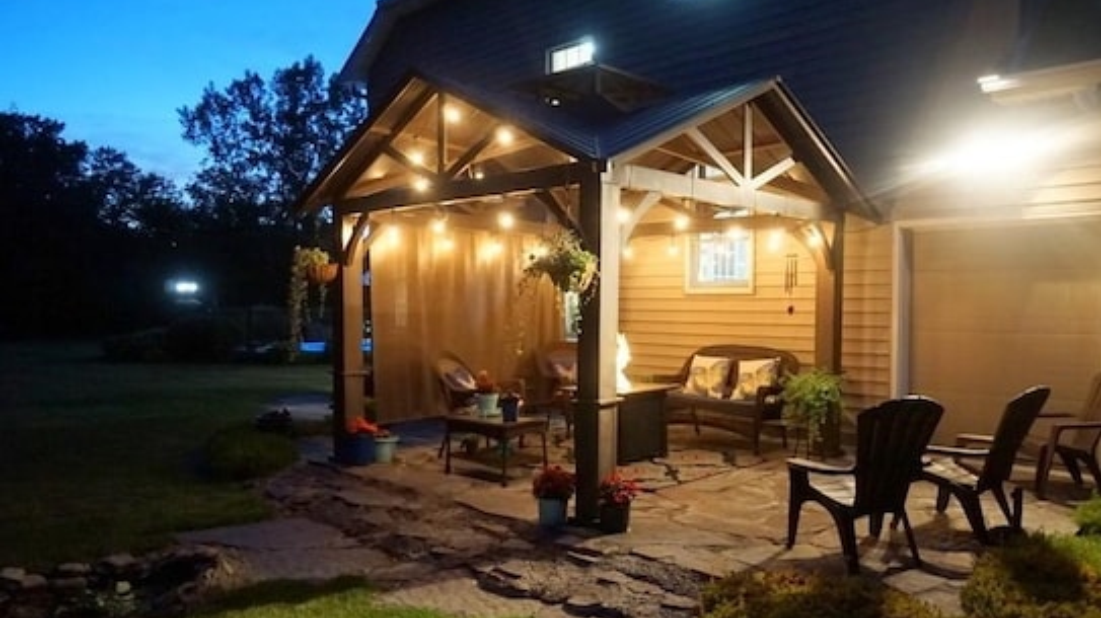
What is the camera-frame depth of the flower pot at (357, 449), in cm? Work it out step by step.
Opposite edges: (335, 449), (375, 449)
Actual span across the line of sight: about 35.3 cm
Span in the image = 375 - 335 = 40 px
Focal length: about 830 px
Distance = focal length * actual span / span in the image = 830 * 35.3 / 40 = 732.5 cm
